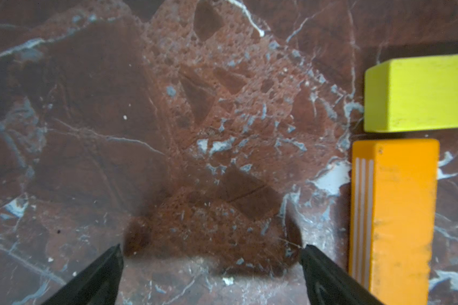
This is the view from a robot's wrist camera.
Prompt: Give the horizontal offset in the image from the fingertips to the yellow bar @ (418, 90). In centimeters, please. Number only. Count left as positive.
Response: -8.8

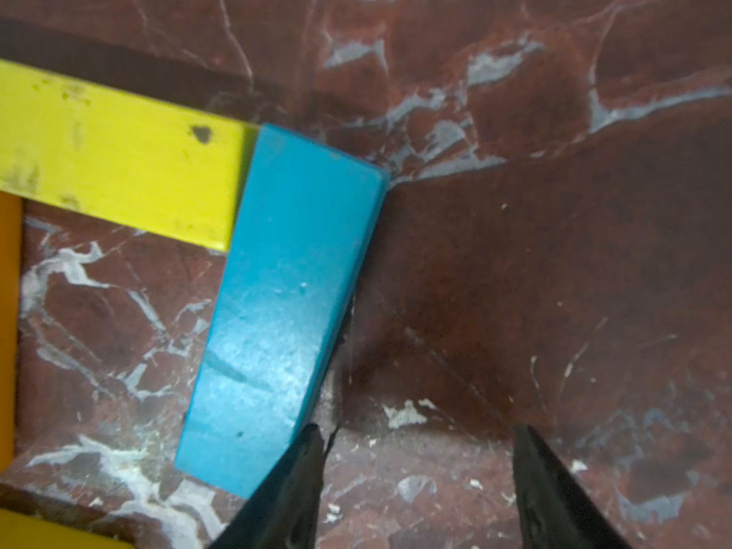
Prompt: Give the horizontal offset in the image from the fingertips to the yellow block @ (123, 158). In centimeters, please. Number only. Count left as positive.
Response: +6.8

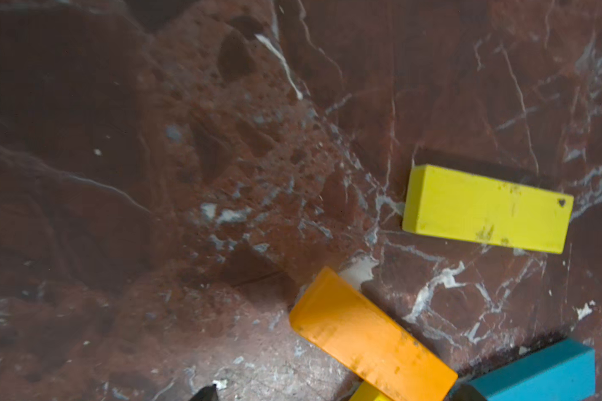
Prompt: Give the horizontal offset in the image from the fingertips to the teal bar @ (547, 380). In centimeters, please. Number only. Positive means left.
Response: -11.9

